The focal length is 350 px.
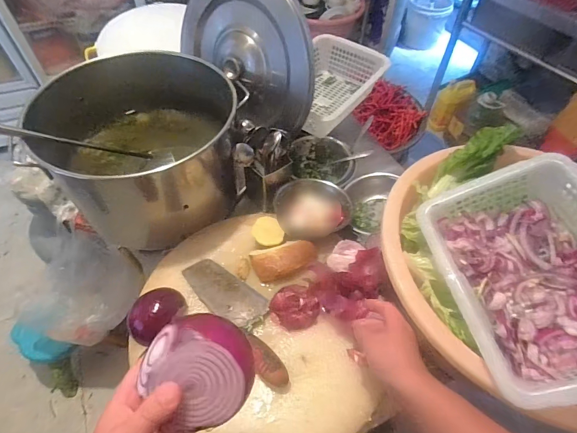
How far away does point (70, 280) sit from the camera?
0.927 metres

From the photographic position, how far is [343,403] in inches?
18.82

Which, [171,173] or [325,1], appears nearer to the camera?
[171,173]

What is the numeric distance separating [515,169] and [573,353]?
8.72 inches

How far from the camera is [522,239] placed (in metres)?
0.458

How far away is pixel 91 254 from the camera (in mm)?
957

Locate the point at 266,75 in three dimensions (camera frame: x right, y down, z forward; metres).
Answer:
(-0.041, -0.265, 0.655)

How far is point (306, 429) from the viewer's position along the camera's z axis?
456 millimetres

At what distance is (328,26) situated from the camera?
2.130 m

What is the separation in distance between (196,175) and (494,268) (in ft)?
1.583

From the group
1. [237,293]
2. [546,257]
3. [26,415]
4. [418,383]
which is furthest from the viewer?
[26,415]

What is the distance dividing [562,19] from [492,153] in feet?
4.099

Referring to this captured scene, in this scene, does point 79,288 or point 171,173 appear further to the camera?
point 79,288

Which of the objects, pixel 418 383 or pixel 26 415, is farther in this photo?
pixel 26 415

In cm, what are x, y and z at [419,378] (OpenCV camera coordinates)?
(14.2, 17.4, 37.4)

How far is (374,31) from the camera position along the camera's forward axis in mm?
2461

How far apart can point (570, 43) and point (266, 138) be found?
133.5cm

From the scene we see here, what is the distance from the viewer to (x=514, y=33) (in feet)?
4.988

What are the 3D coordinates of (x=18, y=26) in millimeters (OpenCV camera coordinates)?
(-1216, -856, 1556)

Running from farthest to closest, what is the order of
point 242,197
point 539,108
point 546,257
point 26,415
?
point 539,108 → point 26,415 → point 242,197 → point 546,257

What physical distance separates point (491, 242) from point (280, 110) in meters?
0.422

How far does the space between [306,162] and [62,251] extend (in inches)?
26.21

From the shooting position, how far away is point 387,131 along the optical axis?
46.09 inches
